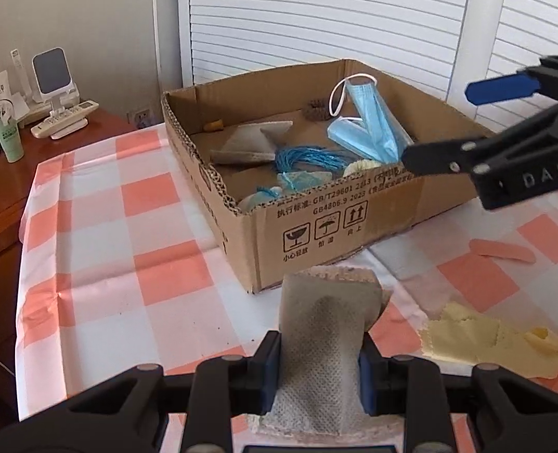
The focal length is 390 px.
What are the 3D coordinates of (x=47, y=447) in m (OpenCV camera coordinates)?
(-0.044, 0.039, 0.053)

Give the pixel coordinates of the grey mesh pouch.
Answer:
(323, 341)

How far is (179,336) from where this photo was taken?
25.2 cm

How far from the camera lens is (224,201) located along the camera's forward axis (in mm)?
237

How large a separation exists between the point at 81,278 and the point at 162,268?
0.231 feet

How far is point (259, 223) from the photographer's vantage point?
0.772 feet

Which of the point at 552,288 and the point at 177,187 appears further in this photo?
the point at 177,187

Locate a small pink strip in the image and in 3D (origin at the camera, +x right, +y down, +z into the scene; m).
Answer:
[503, 250], at (0.204, 0.020, 0.310)

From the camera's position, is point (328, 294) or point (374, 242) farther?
point (374, 242)

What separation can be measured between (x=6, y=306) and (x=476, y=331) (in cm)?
63.5

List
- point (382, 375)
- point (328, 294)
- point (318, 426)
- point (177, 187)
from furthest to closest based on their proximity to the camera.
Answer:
point (177, 187) > point (328, 294) > point (318, 426) > point (382, 375)

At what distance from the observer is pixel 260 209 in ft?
0.752

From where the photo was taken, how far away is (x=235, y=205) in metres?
0.234

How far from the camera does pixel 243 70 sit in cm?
87.2

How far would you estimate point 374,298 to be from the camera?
14.7 centimetres

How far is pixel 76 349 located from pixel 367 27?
25.39 inches

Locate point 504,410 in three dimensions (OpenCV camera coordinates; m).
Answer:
(0.045, 0.037, 0.062)

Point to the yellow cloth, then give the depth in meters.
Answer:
[491, 341], 0.233 meters

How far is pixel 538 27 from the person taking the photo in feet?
1.265

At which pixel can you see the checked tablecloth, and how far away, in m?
(79,232), 0.329 m

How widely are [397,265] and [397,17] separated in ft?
1.561
